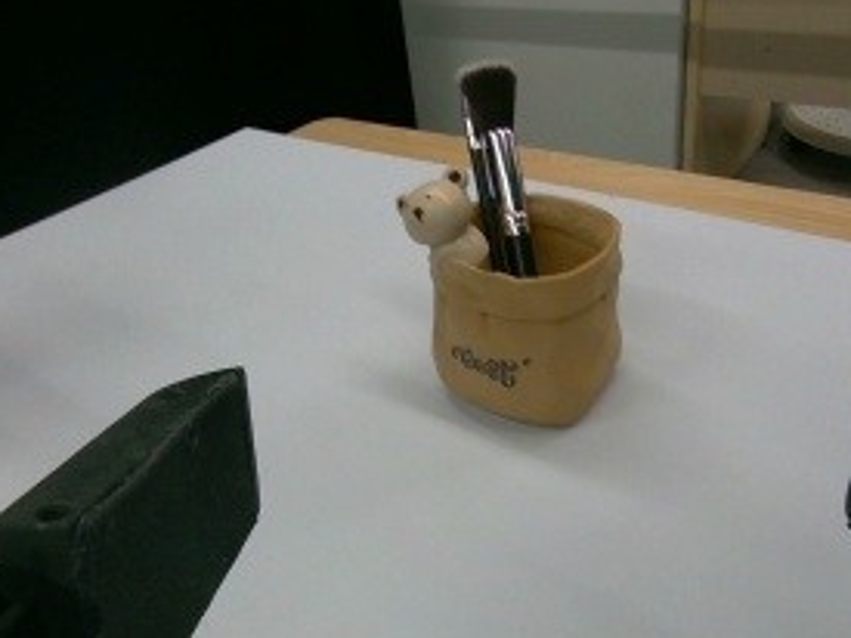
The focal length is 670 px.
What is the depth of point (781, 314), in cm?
33.5
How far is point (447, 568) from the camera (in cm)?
24.2
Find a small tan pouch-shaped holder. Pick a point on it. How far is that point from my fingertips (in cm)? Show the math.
Where the fingertips would meet: pixel (543, 392), depth ≈ 11.2 cm
Small tan pouch-shaped holder: pixel (527, 329), depth ≈ 25.7 cm
Forward = object depth - fingertip depth = 25.7 - 11.2 = 14.5 cm
Right of the fingertips ≈ 0.6 cm
Down from the fingertips ≈ -1.5 cm
Total distance = √(forward² + right² + down²) = √(14.5² + 0.6² + (-1.5)²) = 14.6 cm
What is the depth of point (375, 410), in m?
0.31
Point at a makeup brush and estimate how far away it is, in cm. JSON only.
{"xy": [490, 78], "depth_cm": 28.4}
